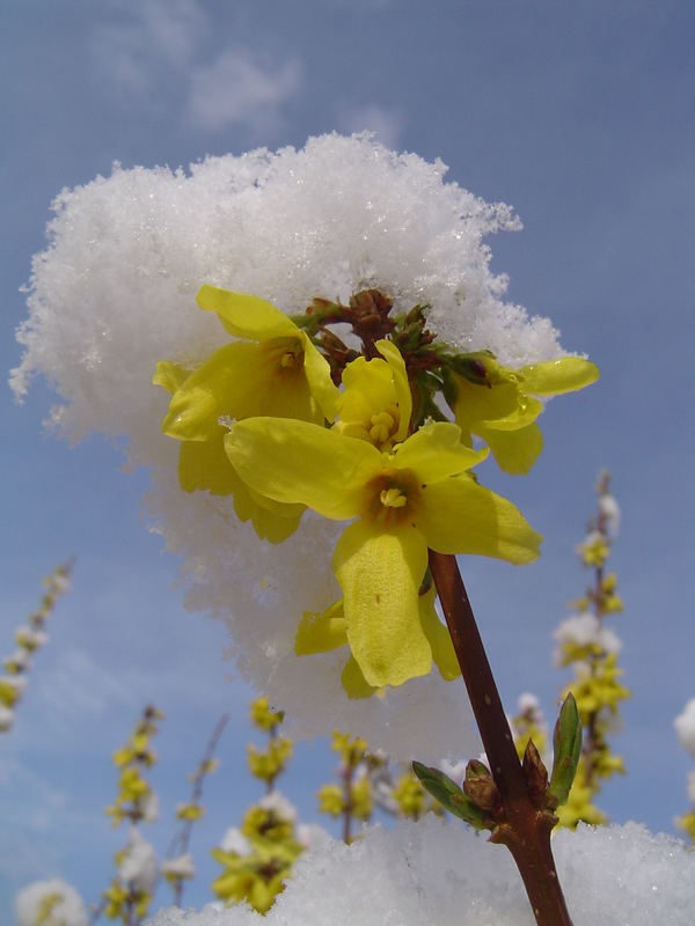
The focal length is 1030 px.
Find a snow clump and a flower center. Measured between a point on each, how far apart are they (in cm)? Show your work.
Snow clump: pixel (285, 264), depth ≈ 12.2 cm
Flower center: pixel (393, 498), depth ≈ 10.3 cm
Gap in the image plane ≈ 2.9 cm
Depth gap = 12.2 − 10.3 = 1.9 cm
Distance = √(gap in the image plane² + depth gap²) = √(2.9² + 1.9²) = 3.5 cm
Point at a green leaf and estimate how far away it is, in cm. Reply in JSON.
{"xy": [565, 751], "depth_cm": 10.3}
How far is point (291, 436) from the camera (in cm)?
9.9
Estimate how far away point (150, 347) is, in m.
0.123
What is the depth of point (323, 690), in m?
0.124
